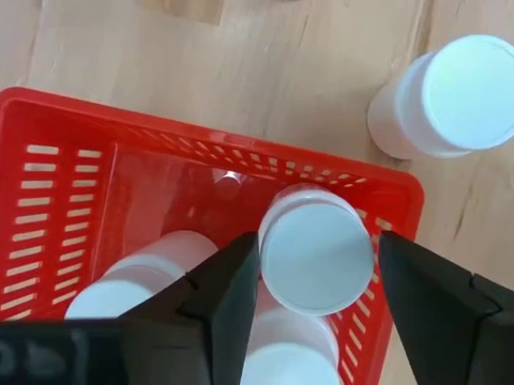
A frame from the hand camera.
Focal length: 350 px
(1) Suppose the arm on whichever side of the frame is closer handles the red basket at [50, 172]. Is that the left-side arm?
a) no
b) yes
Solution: b
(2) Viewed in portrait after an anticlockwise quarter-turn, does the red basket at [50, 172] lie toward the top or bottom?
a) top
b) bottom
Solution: b
